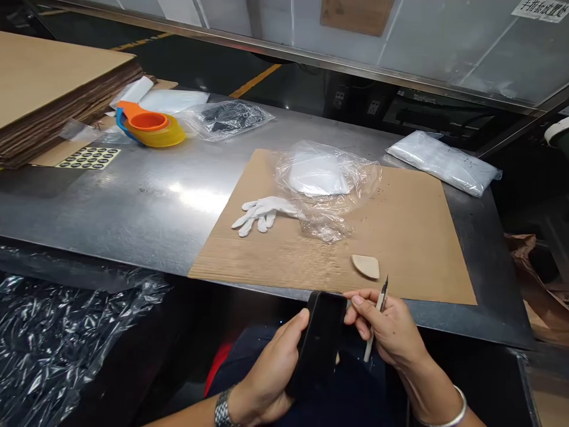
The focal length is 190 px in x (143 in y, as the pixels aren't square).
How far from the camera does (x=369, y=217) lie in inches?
16.08

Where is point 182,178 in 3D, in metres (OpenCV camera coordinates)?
(-0.231, -0.110, 0.499)

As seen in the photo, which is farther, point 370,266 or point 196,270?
point 196,270

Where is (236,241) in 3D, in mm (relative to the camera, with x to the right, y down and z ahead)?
(-90, 73, 401)

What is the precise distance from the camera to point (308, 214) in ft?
1.304

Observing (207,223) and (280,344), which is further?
(207,223)

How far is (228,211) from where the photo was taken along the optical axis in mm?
441

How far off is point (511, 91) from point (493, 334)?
72.1cm

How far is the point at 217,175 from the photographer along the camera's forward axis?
19.69 inches

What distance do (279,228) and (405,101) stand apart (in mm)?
1787

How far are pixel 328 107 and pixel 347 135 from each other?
0.384 meters

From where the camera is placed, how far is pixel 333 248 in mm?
378

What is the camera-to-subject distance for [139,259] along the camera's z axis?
0.400 metres

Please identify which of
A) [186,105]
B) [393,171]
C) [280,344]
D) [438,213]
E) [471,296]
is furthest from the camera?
[186,105]

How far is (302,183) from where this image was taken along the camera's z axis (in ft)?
1.490

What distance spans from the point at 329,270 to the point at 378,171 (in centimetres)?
29.1

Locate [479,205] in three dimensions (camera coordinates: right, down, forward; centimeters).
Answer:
(53.6, -3.2, 42.7)

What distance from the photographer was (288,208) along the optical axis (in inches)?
16.18

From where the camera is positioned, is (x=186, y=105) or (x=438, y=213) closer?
(x=438, y=213)

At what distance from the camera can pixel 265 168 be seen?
495 mm

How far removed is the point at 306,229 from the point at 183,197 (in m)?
0.290

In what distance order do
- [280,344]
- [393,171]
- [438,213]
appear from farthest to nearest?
[393,171] → [438,213] → [280,344]

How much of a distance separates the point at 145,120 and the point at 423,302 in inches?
31.97
